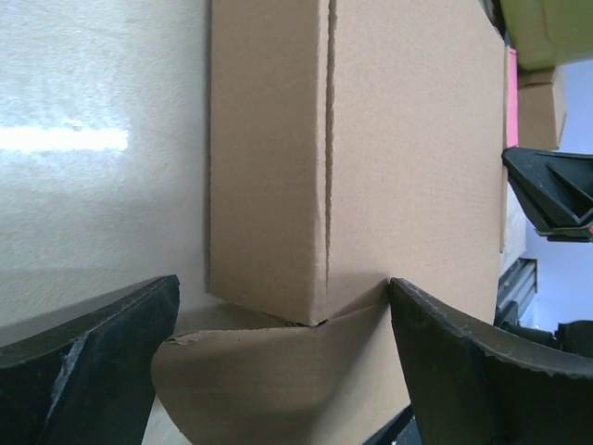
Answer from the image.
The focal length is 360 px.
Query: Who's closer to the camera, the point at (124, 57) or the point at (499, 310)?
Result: the point at (124, 57)
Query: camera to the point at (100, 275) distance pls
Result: about 13.1 centimeters
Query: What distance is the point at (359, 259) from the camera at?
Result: about 13.3 centimeters
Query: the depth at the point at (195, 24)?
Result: about 15.6 centimeters
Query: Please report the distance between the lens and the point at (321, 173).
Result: about 11.4 centimeters
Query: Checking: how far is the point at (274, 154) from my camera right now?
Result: about 12.5 centimeters
